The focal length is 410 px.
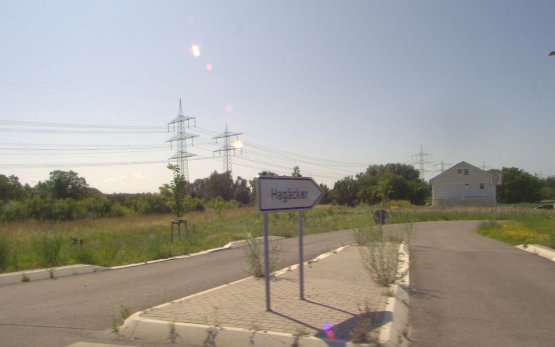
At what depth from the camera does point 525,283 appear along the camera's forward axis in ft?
25.4

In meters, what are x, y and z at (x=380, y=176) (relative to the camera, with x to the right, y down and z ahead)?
(10.27, 0.34, 40.55)

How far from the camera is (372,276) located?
7687 millimetres

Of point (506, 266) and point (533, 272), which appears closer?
point (533, 272)

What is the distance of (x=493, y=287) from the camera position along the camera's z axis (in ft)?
23.8

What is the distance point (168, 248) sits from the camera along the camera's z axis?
39.3 ft

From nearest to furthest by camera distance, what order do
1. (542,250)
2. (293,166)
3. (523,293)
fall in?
(523,293) → (542,250) → (293,166)

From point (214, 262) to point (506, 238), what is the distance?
1307 centimetres

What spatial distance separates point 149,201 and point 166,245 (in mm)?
55119

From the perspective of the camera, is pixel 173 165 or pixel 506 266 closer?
pixel 506 266

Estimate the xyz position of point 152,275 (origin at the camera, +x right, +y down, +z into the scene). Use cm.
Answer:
(-273, 214, 871)

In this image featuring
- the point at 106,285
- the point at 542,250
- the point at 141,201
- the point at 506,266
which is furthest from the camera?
the point at 141,201

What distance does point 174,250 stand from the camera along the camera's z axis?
1230 centimetres

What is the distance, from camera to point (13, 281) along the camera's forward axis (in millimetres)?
8039

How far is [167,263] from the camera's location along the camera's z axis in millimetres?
10497

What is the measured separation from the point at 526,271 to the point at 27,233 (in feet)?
84.9

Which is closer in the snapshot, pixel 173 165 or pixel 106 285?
pixel 106 285

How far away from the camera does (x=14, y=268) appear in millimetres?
8751

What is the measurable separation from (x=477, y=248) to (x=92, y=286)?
13.1 m

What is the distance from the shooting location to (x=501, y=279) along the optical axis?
810 centimetres

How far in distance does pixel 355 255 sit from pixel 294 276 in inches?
152

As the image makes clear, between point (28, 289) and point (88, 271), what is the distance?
1.97 metres

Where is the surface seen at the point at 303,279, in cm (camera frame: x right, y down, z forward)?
(47, 186, 726)
